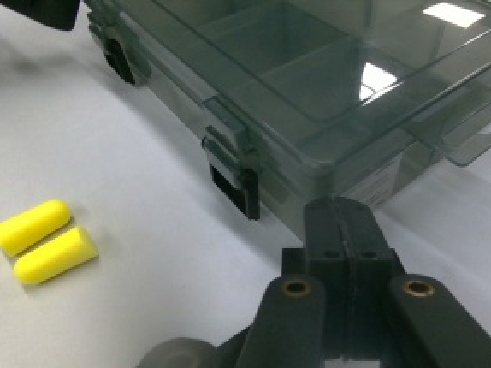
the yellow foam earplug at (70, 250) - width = 11 millimeters
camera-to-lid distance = 133 millimeters
